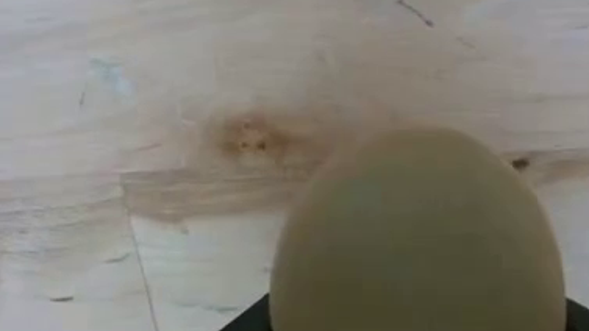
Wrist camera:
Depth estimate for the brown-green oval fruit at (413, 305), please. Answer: Close to 64 mm.
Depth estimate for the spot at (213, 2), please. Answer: Close to 101 mm.
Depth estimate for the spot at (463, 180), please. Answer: Close to 68 mm.
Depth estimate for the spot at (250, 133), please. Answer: Close to 107 mm.
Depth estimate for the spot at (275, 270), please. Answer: Close to 75 mm.
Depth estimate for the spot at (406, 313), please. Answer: Close to 64 mm.
